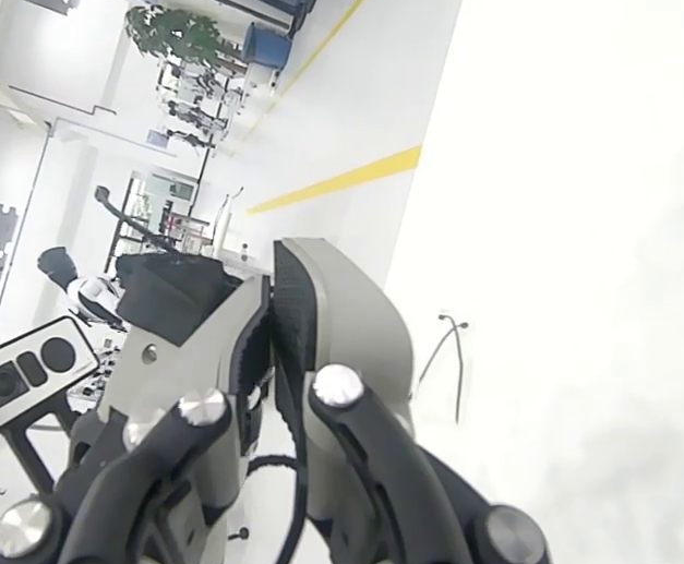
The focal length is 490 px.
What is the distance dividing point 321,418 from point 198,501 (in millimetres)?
27

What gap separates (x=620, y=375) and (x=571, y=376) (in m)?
0.029

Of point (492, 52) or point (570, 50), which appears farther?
point (492, 52)

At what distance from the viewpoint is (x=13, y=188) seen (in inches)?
258.34

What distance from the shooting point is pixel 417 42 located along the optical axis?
2.430m

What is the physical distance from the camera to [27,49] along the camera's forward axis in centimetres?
654.7

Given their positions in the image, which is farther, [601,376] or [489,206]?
[489,206]

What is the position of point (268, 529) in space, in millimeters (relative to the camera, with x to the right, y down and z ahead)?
(-389, 1233, 2417)

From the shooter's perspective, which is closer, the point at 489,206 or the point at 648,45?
the point at 648,45

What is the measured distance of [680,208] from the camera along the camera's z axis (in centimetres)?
27.7

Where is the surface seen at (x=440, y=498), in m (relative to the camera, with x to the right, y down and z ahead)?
(0.013, 0.031, 0.075)

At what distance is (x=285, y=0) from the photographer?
496.9 centimetres

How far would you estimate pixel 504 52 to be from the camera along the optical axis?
1.508 feet

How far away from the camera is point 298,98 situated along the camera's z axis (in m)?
4.415

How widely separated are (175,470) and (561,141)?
0.364 metres

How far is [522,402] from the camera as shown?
0.333 m

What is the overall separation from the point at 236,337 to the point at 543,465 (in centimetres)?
25.9

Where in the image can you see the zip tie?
[460, 381]
